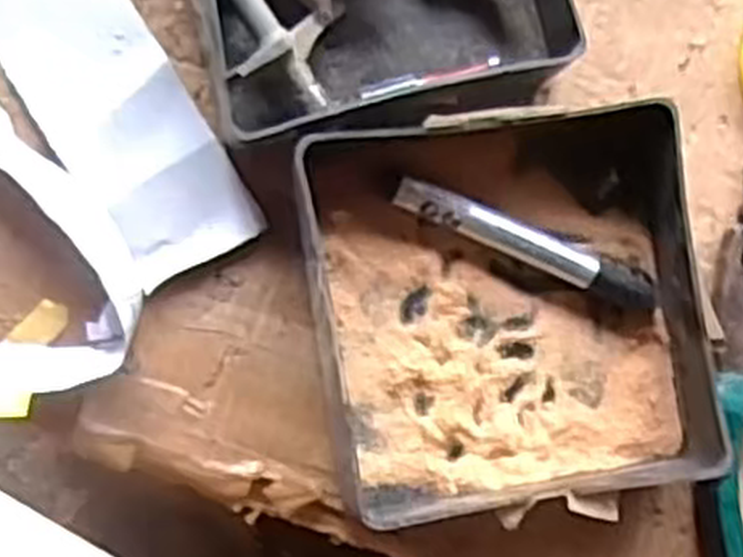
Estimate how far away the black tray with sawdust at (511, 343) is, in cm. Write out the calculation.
Endpoints: (473, 119), (533, 504)
True size ≈ 17.4 cm
Apparent size = sqrt((533 - 473)^2 + (504 - 119)^2) = 390 px
Focal length ≈ 1050 px
Distance from the camera = focal length * true size / apparent size = 1050 * 17.4 / 390 = 46.8 cm
